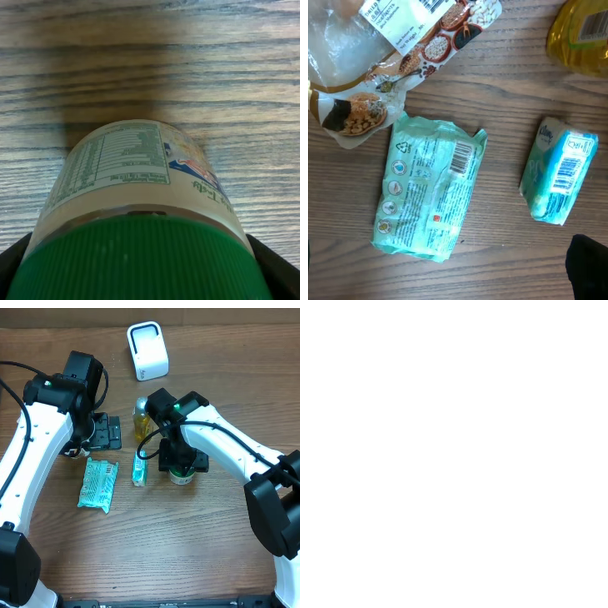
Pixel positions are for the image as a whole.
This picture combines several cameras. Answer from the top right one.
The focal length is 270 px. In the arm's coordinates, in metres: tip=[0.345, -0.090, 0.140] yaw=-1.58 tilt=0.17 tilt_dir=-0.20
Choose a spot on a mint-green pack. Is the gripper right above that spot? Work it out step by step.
Mint-green pack: pixel (428, 196)
Where the gripper would land: (429, 147)
Gap right in the picture ≈ -0.001 m
Gap up in the picture ≈ -0.043 m
Picture right, in the arm's axes = (cos(yaw), sin(yaw)) = (cos(-1.58), sin(-1.58)) = (-0.009, -1.000)
Picture up, in the arm's axes = (-sin(yaw), cos(yaw)) = (1.000, -0.009)
Move = gap right * picture right + gap up * picture up = -0.001 * (-0.009, -1.000) + (-0.043) * (1.000, -0.009) = (-0.043, 0.001) m
Target = tip + move = (0.345, -0.090) + (-0.043, 0.001) = (0.302, -0.089) m
Length of the move = sqrt((-0.043)^2 + 0.001^2) = 0.043 m
Lined up (within 0.02 m)? 0.043 >= 0.02, so no
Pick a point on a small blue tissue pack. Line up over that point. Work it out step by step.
Small blue tissue pack: pixel (559, 170)
Where the gripper would land: (429, 147)
Gap right in the picture ≈ 0.093 m
Gap up in the picture ≈ -0.008 m
Picture right, in the arm's axes = (cos(yaw), sin(yaw)) = (cos(-1.58), sin(-1.58)) = (-0.009, -1.000)
Picture up, in the arm's axes = (-sin(yaw), cos(yaw)) = (1.000, -0.009)
Move = gap right * picture right + gap up * picture up = 0.093 * (-0.009, -1.000) + (-0.008) * (1.000, -0.009) = (-0.009, -0.093) m
Target = tip + move = (0.345, -0.090) + (-0.009, -0.093) = (0.336, -0.183) m
Length of the move = sqrt((-0.009)^2 + (-0.093)^2) = 0.093 m
Lined up to begin with (within 0.02 m)? 0.093 >= 0.02, so no
